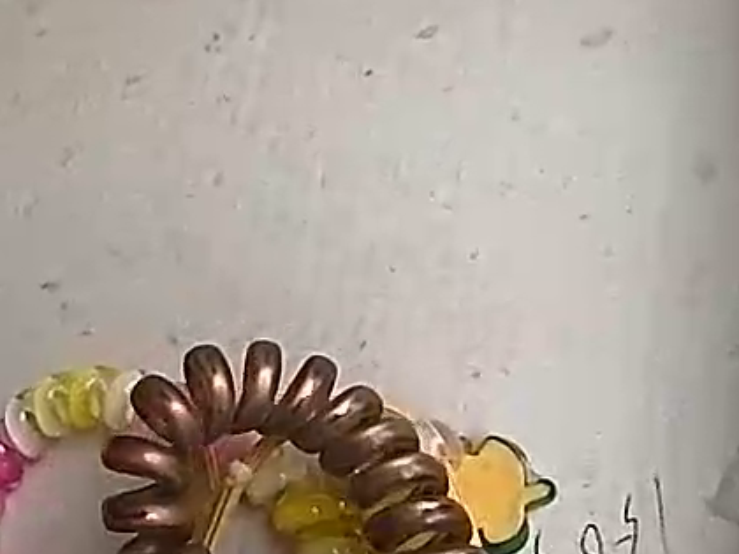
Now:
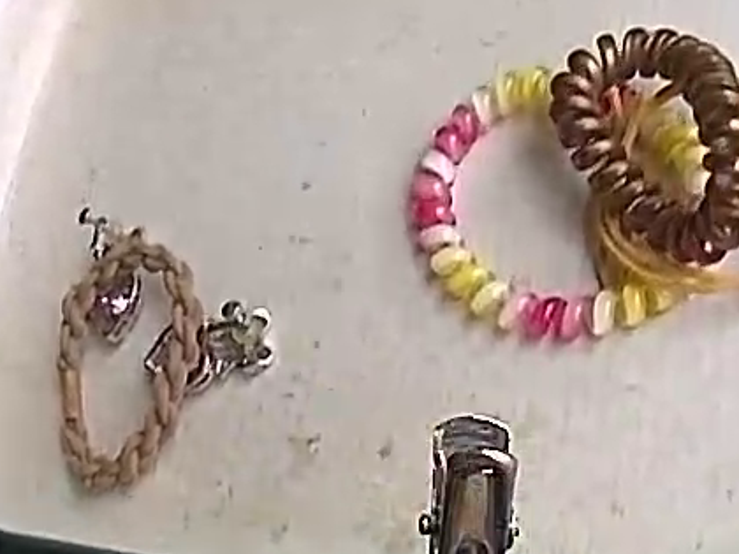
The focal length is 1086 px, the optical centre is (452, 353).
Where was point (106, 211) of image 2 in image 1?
out of view
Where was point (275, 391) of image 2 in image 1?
out of view
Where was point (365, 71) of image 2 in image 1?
out of view
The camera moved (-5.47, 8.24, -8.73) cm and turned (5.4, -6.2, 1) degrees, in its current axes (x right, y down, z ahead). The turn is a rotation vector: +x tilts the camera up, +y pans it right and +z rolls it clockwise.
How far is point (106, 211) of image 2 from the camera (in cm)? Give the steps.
Match in image 1: out of view, so can't triangulate
Estimated depth ~ 28.9 cm
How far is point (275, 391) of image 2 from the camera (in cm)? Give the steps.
Match in image 1: out of view, so can't triangulate
Estimated depth ~ 24.9 cm
